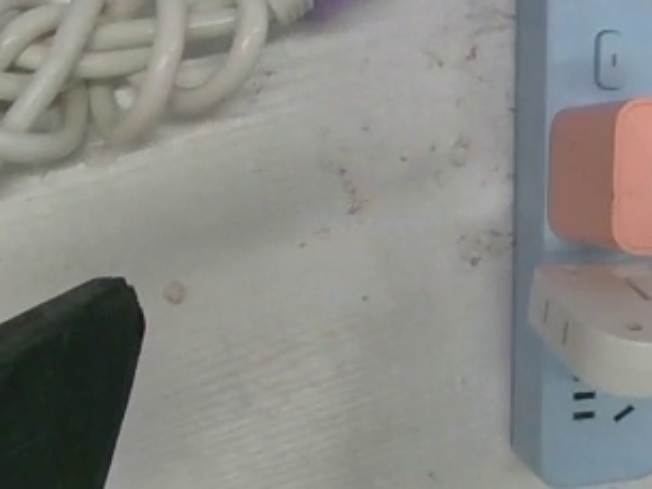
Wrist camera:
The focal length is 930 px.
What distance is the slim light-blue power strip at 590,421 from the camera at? 292 mm
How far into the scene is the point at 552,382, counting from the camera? 290 mm
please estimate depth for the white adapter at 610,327 235 mm
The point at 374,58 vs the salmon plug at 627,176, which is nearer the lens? The salmon plug at 627,176
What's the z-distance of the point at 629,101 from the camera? 239 mm
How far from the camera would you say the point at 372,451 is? 307 mm
